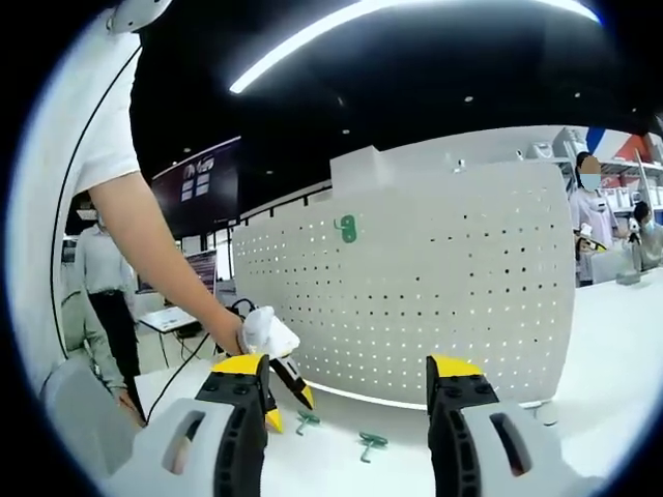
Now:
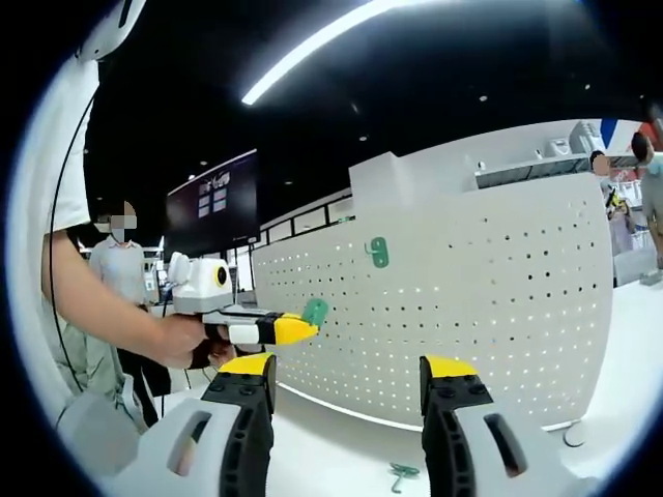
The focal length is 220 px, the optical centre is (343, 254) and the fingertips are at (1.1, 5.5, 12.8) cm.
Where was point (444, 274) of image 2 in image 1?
[421, 263]
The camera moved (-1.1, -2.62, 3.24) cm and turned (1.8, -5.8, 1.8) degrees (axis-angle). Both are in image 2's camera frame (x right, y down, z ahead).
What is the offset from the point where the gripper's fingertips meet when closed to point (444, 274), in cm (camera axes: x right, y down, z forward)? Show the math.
In image 1: (421, 263)
Lens distortion: too large to triangulate
Depth ≈ 26.3 cm
Right of the camera ≈ 13.2 cm
Down from the camera ≈ 2.6 cm
From the fingertips = (right, down, depth) − fingertips = (13.2, 2.6, 26.3) − (1.1, 5.5, 12.8) = (12.1, -2.9, 13.5) cm
Between the fingers? no
